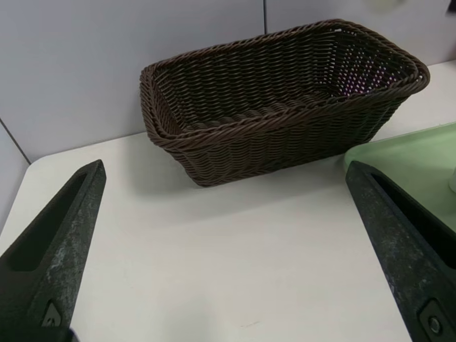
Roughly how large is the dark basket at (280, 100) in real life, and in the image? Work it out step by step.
True span ≈ 29.2 cm
Edges: (146, 131), (426, 65)
Span in pixels = √((426 − 146)² + (131 − 65)²) = 288 px
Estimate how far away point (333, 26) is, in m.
0.441
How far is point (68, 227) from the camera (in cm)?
8.5
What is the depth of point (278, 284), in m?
0.290
